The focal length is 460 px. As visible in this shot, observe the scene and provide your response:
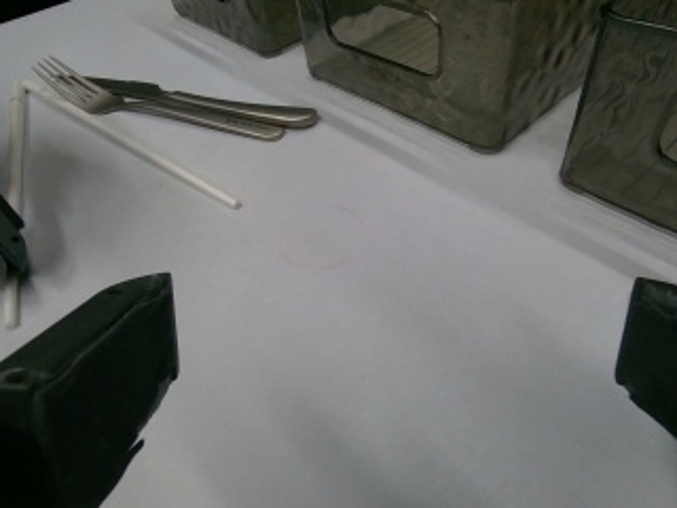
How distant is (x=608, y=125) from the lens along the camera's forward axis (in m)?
0.179

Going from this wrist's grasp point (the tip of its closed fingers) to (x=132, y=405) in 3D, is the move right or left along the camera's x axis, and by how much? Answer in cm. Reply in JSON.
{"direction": "left", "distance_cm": 4.3}

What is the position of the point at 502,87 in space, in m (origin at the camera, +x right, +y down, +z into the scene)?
(0.075, -0.076, 0.208)

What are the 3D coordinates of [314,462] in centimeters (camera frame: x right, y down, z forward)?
(-0.8, 6.6, 14.5)

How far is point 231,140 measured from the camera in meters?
0.270

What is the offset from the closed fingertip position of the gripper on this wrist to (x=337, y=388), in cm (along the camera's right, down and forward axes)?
(-1.2, 4.0, 4.8)

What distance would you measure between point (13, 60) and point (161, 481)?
16.07 inches

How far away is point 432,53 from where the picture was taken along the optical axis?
29.1 cm

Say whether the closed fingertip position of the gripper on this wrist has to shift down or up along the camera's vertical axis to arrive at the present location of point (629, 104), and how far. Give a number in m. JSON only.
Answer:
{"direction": "up", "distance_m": 0.062}

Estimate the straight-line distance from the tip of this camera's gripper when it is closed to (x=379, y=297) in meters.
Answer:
0.071

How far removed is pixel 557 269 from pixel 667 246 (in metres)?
0.045

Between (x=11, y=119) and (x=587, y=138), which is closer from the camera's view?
(x=587, y=138)

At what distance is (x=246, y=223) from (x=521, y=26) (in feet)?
0.489

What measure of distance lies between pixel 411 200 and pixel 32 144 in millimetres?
251

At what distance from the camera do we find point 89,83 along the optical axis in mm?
330

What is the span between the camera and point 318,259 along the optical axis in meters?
0.200

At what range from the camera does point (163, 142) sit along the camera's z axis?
280 millimetres

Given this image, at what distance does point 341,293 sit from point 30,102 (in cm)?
30.0

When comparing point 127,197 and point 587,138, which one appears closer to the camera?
point 587,138

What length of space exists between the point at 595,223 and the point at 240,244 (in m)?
0.155

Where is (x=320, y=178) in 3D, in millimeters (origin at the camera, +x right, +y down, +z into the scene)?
(-9, -38, 236)

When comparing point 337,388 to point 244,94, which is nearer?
point 337,388

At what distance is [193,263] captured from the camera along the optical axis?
210 mm

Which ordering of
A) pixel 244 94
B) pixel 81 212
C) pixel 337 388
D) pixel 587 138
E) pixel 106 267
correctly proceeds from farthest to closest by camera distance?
pixel 244 94, pixel 81 212, pixel 106 267, pixel 587 138, pixel 337 388

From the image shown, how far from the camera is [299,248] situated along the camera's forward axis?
20.6 cm

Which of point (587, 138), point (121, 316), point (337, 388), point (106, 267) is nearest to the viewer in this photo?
point (121, 316)

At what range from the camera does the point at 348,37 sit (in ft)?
0.881
